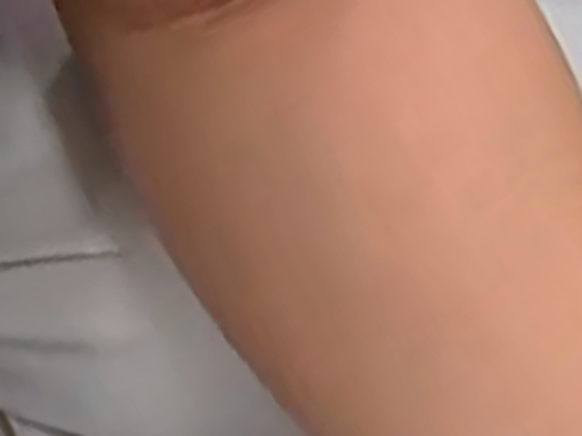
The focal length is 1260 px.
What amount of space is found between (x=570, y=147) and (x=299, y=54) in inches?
2.48

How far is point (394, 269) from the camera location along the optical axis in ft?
0.882

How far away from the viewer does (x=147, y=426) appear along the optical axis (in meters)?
0.373

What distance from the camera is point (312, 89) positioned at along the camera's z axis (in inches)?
11.03

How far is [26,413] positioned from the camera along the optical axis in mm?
414

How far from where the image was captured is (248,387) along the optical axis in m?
0.347

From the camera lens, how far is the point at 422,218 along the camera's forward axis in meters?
0.272

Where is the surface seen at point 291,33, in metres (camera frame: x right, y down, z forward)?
(0.000, -0.041, 0.282)

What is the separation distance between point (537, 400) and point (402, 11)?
92mm

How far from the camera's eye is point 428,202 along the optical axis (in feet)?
0.893

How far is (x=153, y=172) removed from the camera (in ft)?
0.993

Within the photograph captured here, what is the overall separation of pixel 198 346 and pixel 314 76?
101 millimetres

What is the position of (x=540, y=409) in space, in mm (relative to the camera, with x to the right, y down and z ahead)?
(49, 38, 248)

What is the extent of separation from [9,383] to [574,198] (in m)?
0.211

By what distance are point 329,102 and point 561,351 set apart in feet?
0.242

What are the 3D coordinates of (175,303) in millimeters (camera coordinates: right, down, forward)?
(-32, 24, 347)

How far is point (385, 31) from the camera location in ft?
0.927

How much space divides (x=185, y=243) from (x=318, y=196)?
0.041 metres
